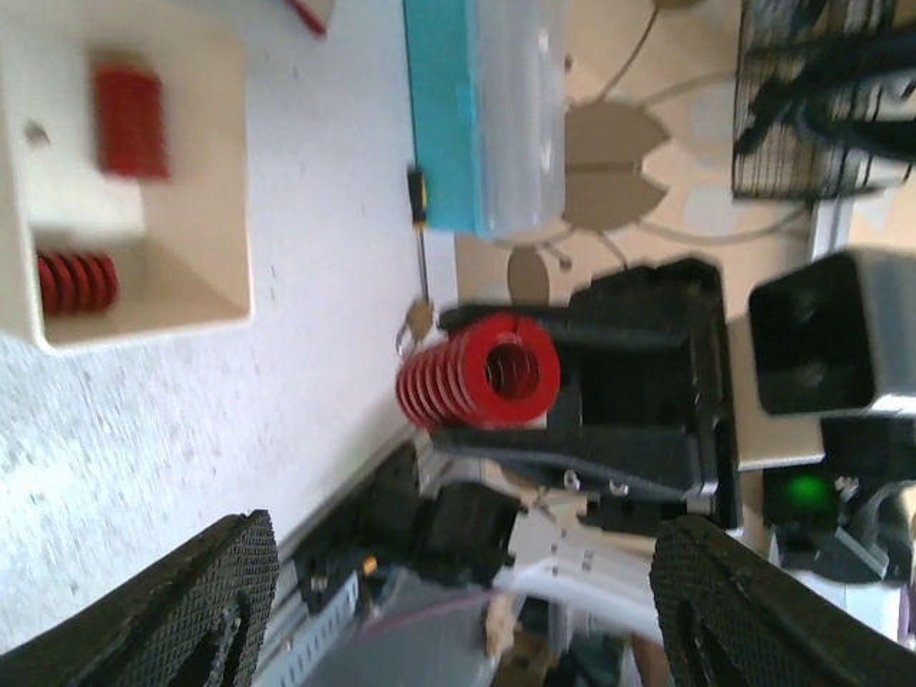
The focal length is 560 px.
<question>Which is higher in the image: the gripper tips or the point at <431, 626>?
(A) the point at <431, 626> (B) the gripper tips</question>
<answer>B</answer>
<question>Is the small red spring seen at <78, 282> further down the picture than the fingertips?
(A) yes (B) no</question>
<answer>B</answer>
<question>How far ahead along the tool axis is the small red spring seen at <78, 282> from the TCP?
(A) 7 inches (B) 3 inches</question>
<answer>A</answer>
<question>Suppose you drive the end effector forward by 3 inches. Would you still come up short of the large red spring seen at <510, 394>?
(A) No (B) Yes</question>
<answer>A</answer>
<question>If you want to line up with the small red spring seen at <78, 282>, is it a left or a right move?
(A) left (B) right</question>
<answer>A</answer>
